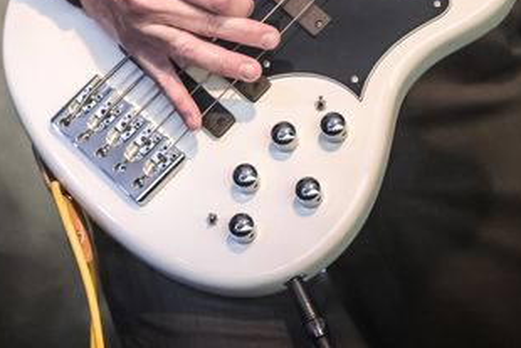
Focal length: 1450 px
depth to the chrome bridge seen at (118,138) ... 1.14 m.
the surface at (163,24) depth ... 1.14 m.
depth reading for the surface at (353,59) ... 1.13 m.
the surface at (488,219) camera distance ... 1.26 m.
